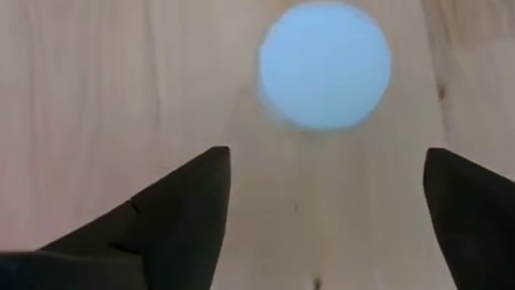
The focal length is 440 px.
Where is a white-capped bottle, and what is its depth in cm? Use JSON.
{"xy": [325, 66], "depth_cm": 8.6}
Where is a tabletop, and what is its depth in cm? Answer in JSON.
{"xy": [52, 53], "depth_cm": 15.1}
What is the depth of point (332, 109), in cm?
8.5
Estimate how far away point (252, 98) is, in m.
0.149
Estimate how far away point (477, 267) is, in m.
0.080
